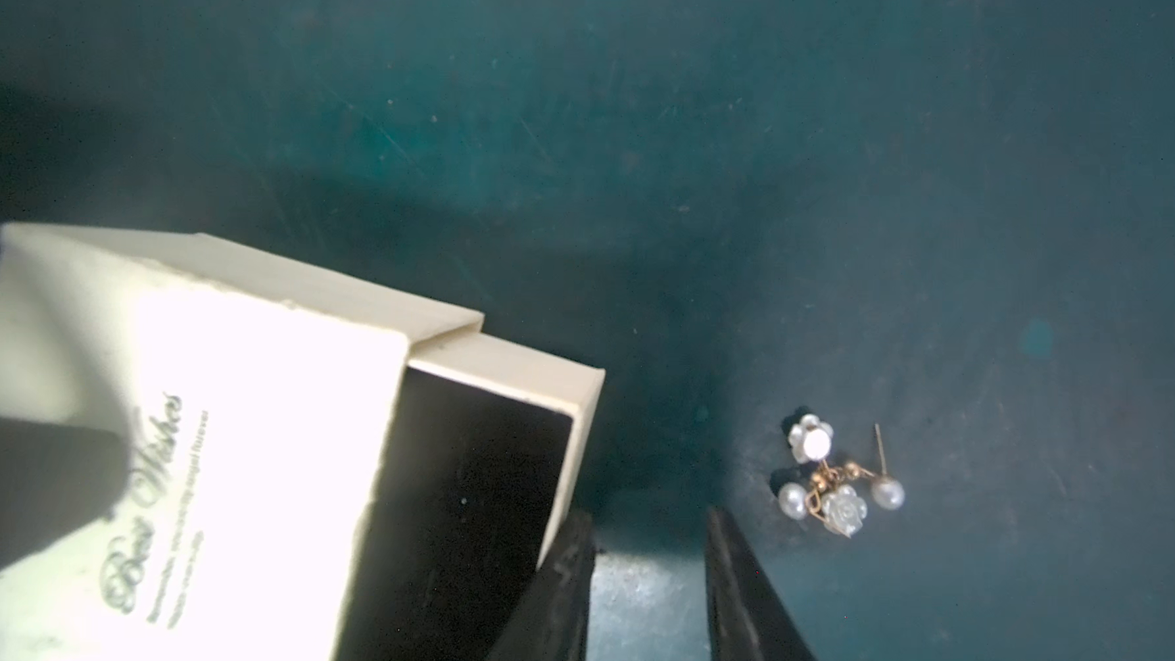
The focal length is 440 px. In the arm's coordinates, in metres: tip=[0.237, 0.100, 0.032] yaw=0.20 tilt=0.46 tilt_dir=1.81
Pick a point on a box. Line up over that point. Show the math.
Box: pixel (352, 445)
Where the gripper would land: (633, 491)
Error right in the picture ≈ -0.051 m
Error up in the picture ≈ 0.024 m
Picture right, in the arm's axes = (cos(yaw), sin(yaw)) = (cos(0.20), sin(0.20)) = (0.980, 0.199)
Picture up, in the arm's axes = (-sin(yaw), cos(yaw)) = (-0.199, 0.980)
Move = error right × picture right + error up × picture up = -0.051 × (0.980, 0.199) + 0.024 × (-0.199, 0.980) = (-0.055, 0.013) m
Goal = tip + move = (0.237, 0.100) + (-0.055, 0.013) = (0.182, 0.113) m
Length of the move = √((-0.055)² + 0.013²) = 0.057 m
Lined up before the move (within 0.02 m)? 0.057 ≥ 0.02, so no
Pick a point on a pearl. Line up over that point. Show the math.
Pearl: pixel (791, 497)
Where the gripper would land: (633, 491)
Error right in the picture ≈ 0.041 m
Error up in the picture ≈ 0.000 m
Picture right, in the arm's axes = (cos(yaw), sin(yaw)) = (cos(0.20), sin(0.20)) = (0.980, 0.199)
Picture up, in the arm's axes = (-sin(yaw), cos(yaw)) = (-0.199, 0.980)
Move = error right × picture right + error up × picture up = 0.041 × (0.980, 0.199) + 0.000 × (-0.199, 0.980) = (0.040, 0.008) m
Goal = tip + move = (0.237, 0.100) + (0.040, 0.008) = (0.277, 0.108) m
Length of the move = √(0.040² + 0.008²) = 0.041 m
Lined up before the move (within 0.02 m)? 0.041 ≥ 0.02, so no
